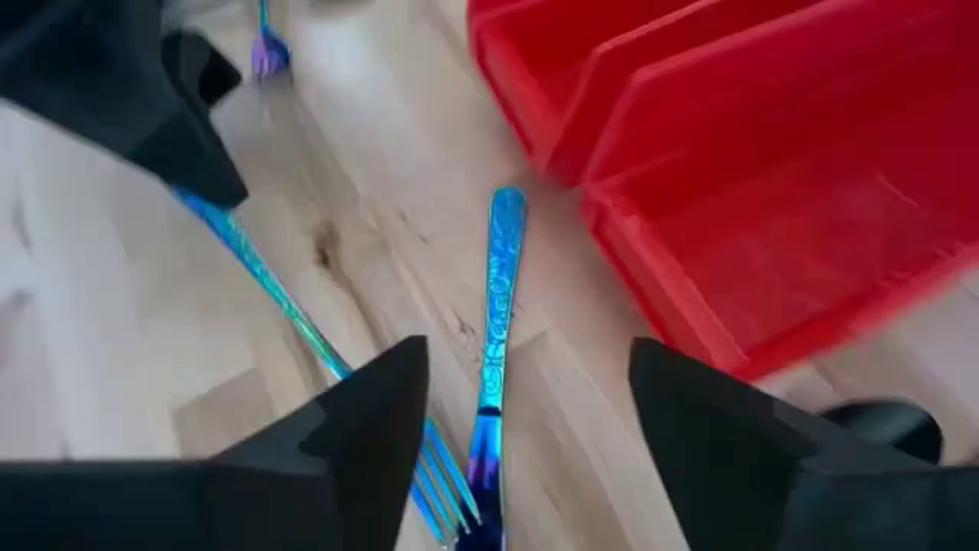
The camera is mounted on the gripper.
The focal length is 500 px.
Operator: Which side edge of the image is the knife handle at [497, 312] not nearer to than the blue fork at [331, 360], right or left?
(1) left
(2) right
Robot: 1
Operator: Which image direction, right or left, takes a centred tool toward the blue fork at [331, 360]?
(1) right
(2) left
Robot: 2
